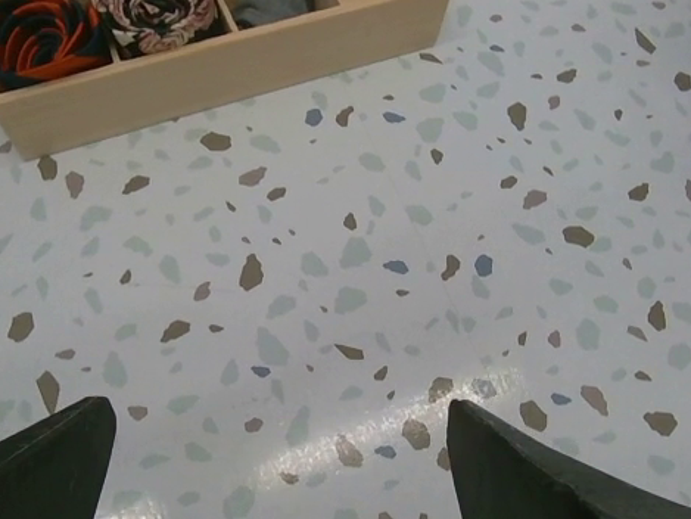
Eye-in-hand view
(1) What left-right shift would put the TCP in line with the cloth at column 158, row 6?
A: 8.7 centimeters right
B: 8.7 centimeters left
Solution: B
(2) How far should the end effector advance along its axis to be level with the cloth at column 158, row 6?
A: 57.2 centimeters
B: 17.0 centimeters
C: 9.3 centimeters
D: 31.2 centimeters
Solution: D
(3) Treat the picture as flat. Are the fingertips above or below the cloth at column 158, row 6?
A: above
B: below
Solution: B
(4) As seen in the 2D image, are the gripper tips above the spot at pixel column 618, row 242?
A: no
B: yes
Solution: A
